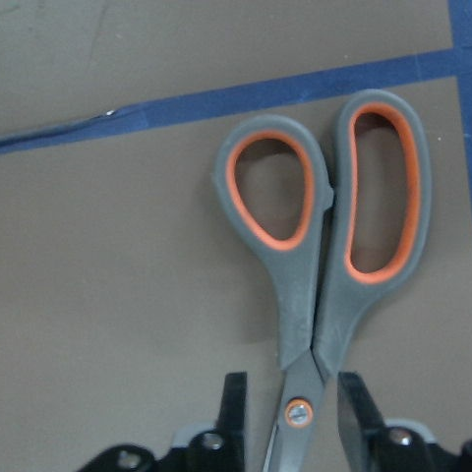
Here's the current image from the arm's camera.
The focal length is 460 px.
Input: side-to-side offset of the handle seen at (351,289) from fingertips
Reply in plain English.
Output: In the left-right direction, the handle seen at (351,289) is displaced from the claw by 2.2 centimeters right.
Input: What advance is still needed to bring the fingertips level with the handle seen at (351,289)? Reply in plain English.
Output: In the pointing direction, the distance still to close between the jaws and the handle seen at (351,289) is 1.0 centimeters.
Input: Up or down from the gripper's aim in the wrist cam: how far to the handle seen at (351,289)? Reply in plain English.
Output: The gripper's vertical error to the handle seen at (351,289), expressed in its own frame, is 3.8 centimeters up.
